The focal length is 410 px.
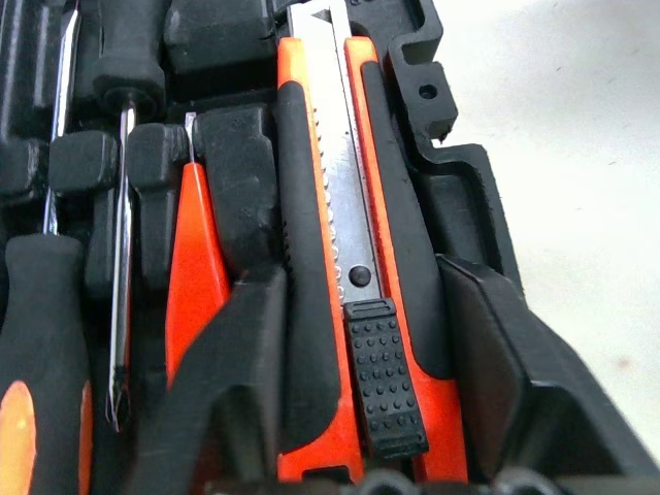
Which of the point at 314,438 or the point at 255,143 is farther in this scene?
the point at 255,143

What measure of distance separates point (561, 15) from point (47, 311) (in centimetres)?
18.6

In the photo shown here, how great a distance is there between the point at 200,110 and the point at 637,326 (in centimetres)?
13.9

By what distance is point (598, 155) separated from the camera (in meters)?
0.12

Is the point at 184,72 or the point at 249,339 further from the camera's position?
the point at 184,72

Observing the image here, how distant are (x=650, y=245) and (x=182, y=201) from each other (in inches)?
5.13

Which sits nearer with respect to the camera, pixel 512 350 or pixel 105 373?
pixel 512 350

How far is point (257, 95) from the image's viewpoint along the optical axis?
12.7cm

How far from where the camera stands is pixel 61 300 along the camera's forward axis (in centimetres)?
9.6

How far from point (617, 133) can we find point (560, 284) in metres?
0.06

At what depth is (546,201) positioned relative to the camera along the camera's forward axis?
12.1 cm

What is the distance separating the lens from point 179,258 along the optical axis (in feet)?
0.32

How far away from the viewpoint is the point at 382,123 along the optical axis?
106 mm

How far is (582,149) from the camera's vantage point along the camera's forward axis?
12.6 cm

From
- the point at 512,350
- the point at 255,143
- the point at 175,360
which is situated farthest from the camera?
the point at 255,143

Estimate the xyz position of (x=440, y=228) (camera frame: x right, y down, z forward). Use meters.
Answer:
(0.028, -0.005, 0.102)

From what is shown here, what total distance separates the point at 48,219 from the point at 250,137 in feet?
0.19

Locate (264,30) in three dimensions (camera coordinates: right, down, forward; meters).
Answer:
(-0.019, -0.066, 0.123)

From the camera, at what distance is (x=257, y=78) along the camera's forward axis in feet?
0.41

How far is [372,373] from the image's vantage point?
0.09 metres

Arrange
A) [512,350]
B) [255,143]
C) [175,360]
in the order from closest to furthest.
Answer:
1. [512,350]
2. [175,360]
3. [255,143]

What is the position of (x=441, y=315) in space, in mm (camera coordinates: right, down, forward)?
(26, 15, 93)

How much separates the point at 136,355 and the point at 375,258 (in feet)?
0.20
